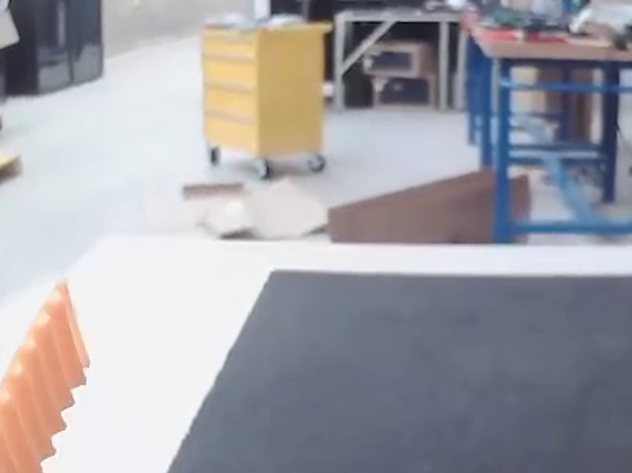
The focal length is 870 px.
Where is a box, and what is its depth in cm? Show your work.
Pixel: (392, 57)
Endpoints: (365, 59), (434, 59)
Size in the image = 434 - 365 = 69 px
Real size: about 69.9 cm
Depth = focal length * real size / size in the image = 870 * 69.9 / 69 = 881.3 cm
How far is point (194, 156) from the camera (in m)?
6.004
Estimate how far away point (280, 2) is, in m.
8.704
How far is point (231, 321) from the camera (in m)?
0.845
